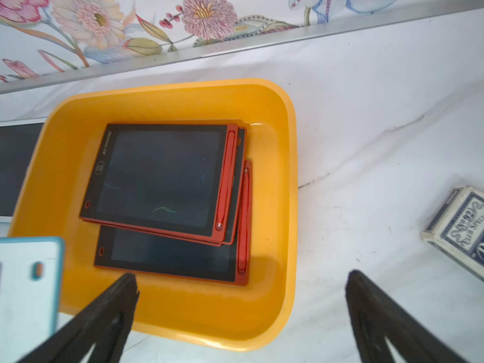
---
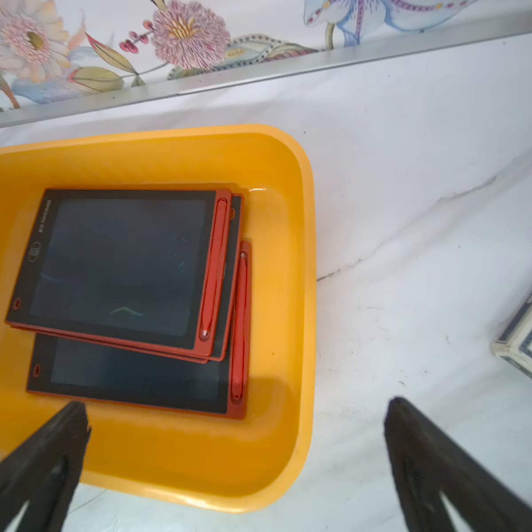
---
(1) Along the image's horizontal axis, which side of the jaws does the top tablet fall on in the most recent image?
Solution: left
